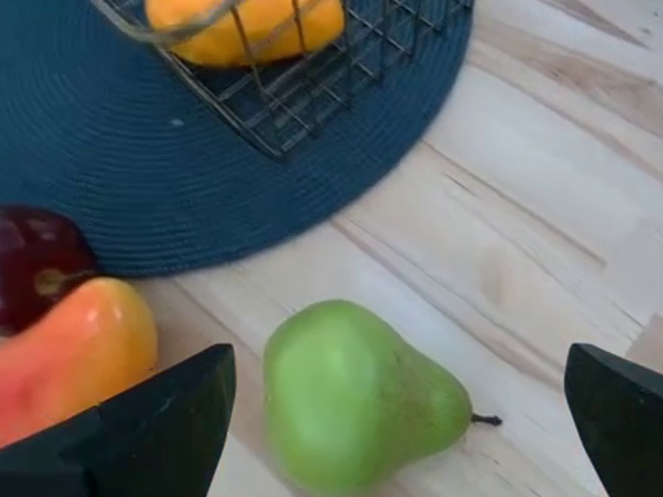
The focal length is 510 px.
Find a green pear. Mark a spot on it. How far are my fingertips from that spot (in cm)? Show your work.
Where the fingertips would meet: pixel (406, 370), depth ≈ 10.9 cm
Green pear: pixel (359, 397), depth ≈ 17.4 cm
Ahead = object depth - fingertip depth = 17.4 - 10.9 = 6.5 cm
Right of the fingertips ≈ -1.0 cm
Down from the fingertips ≈ 2.1 cm
Distance = √(ahead² + right² + down²) = √(6.5² + (-1.0)² + 2.1²) = 6.9 cm
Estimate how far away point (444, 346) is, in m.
0.239
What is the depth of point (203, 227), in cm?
27.6
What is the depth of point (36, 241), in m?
0.230
